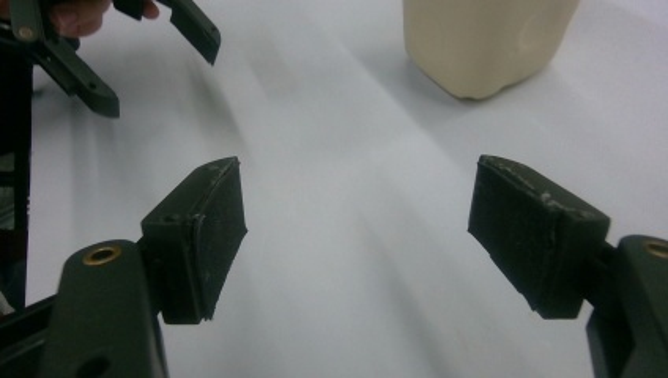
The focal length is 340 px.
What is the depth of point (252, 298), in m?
0.178
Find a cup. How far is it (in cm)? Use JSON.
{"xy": [481, 43], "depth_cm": 18.4}
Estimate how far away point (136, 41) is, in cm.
34.8
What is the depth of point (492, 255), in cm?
9.2
